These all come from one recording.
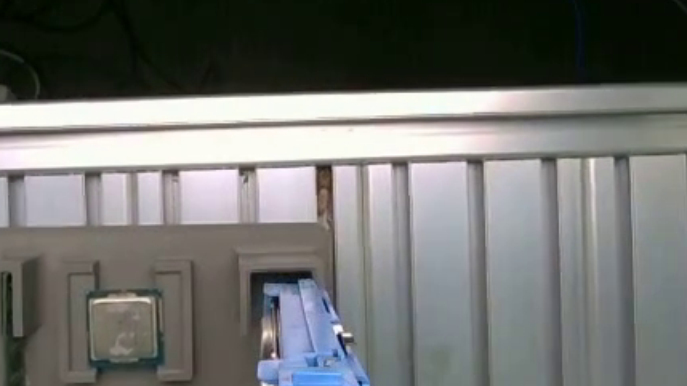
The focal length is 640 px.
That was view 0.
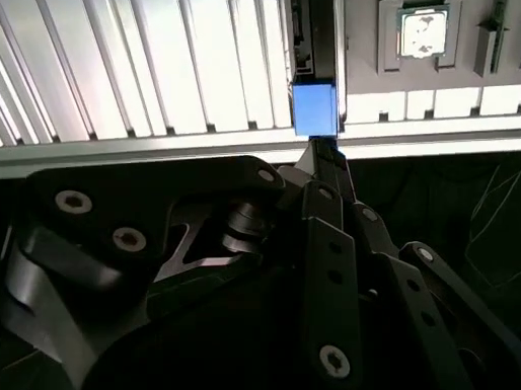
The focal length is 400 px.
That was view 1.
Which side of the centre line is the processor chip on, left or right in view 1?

right

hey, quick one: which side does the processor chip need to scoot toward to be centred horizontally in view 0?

right

